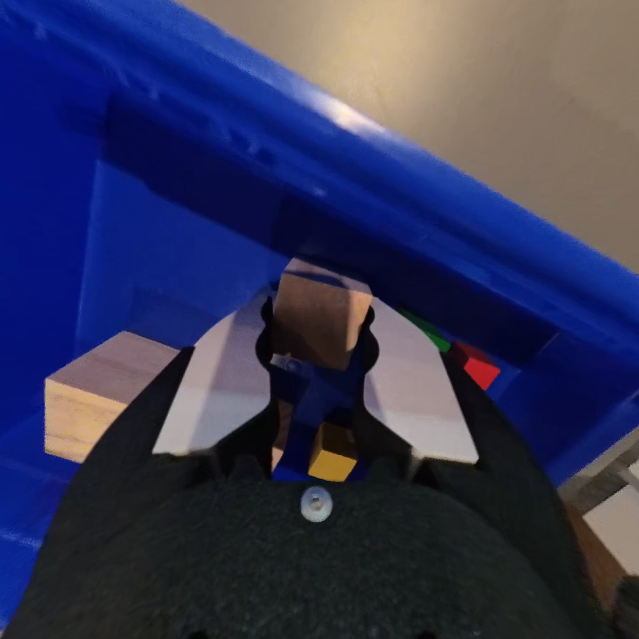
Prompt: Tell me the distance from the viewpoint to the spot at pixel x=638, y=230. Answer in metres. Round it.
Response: It's roughly 0.14 m from the lens.

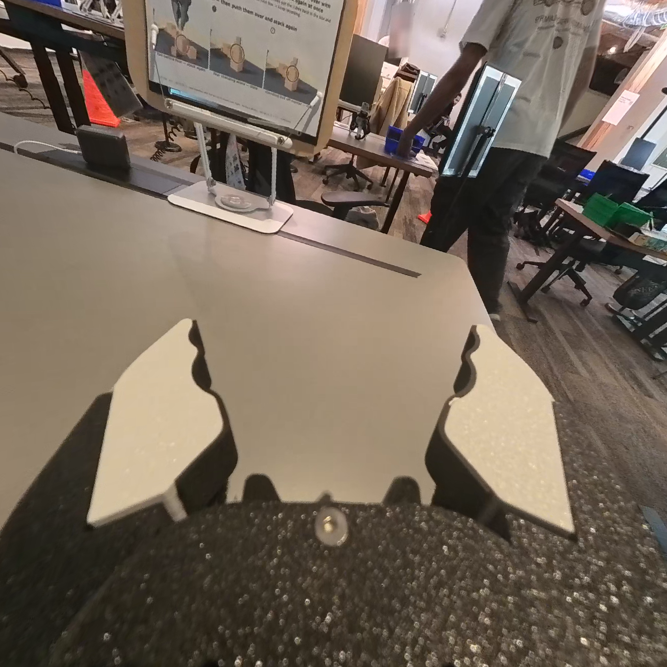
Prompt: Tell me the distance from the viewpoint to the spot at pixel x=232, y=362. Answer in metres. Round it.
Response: It's roughly 0.32 m from the lens.

